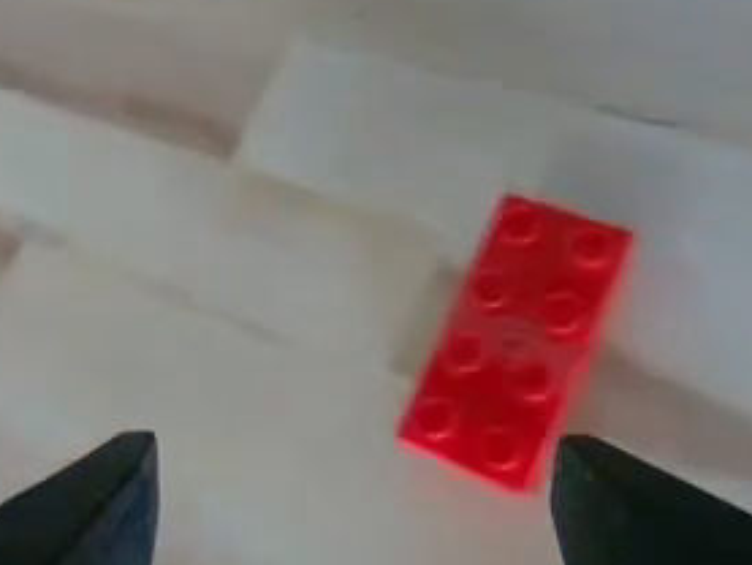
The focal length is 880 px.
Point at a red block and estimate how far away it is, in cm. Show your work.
Pixel: (517, 343)
Edge pixels: (461, 469), (572, 215)
Span in pixels = √((572 − 461)² + (469 − 215)²) = 277 px
True span ≈ 6.3 cm
Distance = focal length × true span / span in pixels = 880 × 6.3 / 277 = 20.0 cm
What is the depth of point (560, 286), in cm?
19.6
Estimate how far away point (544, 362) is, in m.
0.191
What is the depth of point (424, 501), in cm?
21.5
